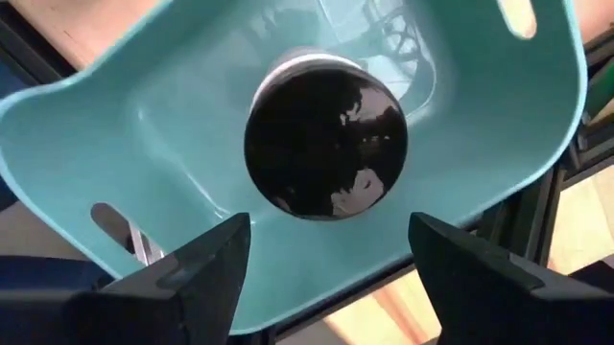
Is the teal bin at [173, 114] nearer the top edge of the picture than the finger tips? Yes
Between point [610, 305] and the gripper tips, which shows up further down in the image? Point [610, 305]
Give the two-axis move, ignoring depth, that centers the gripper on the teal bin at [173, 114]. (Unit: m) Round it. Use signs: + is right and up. [-0.09, 0.02]
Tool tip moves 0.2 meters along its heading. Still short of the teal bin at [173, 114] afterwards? No
